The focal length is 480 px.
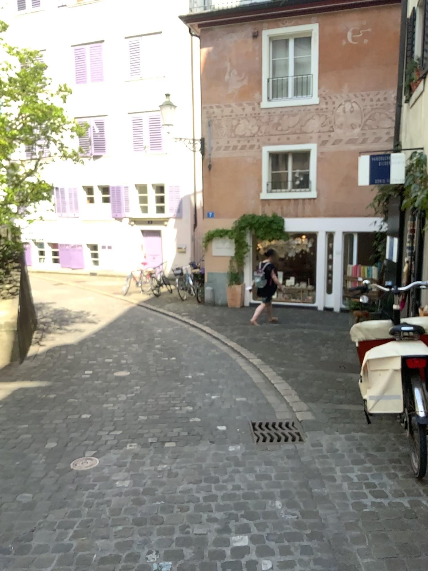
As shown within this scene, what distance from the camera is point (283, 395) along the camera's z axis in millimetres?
4711

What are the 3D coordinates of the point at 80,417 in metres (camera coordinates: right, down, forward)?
(-1.18, 1.16, 4.18)

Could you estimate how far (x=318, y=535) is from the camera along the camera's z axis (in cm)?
236

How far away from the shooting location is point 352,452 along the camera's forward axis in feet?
10.8

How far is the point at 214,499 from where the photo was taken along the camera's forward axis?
2.74 meters

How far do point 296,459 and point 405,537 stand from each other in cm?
101

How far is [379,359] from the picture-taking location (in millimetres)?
2785

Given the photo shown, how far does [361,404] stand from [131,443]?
6.67 feet

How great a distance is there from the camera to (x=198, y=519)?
254cm

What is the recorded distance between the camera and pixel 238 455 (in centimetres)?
336

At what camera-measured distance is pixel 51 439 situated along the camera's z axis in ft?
12.2

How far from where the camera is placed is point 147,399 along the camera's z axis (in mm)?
4625

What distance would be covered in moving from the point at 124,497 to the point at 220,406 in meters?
1.72

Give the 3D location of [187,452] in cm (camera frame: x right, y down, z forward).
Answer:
(-20, 120, 340)

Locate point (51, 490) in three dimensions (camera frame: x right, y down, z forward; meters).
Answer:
(-1.00, 1.26, 2.91)
